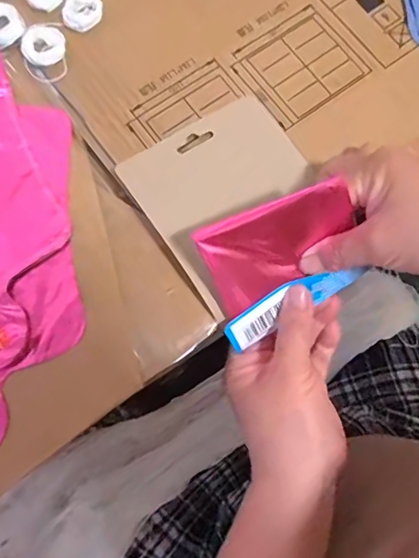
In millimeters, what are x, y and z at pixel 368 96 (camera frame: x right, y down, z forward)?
(117, -134, 360)

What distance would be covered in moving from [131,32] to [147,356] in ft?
0.77

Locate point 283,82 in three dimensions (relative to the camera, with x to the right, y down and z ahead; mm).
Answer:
(53, -143, 360)

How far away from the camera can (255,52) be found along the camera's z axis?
1.200 feet

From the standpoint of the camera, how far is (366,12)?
375 millimetres

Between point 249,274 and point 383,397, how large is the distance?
0.27m

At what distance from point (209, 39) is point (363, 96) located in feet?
0.40

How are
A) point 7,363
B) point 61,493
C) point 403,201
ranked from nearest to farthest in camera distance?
point 403,201, point 7,363, point 61,493

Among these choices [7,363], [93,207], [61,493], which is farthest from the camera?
[61,493]

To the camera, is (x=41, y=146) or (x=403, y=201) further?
(x=41, y=146)

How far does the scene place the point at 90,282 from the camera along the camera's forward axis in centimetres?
32.2

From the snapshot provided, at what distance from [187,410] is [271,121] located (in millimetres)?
338

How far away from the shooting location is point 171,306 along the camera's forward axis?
32.7 cm

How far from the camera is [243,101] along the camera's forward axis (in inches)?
13.94

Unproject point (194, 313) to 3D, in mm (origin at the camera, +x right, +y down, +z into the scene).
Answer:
(-10, 22, 328)

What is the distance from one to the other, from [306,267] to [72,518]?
0.33 m

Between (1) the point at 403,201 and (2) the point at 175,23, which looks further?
(2) the point at 175,23

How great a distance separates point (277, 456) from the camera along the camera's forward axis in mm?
287

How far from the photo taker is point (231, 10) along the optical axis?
0.37 m

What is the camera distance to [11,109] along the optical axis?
1.156 ft

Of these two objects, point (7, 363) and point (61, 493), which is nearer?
point (7, 363)

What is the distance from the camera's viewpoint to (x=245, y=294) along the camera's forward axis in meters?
0.32

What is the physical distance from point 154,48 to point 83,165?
10.3 cm
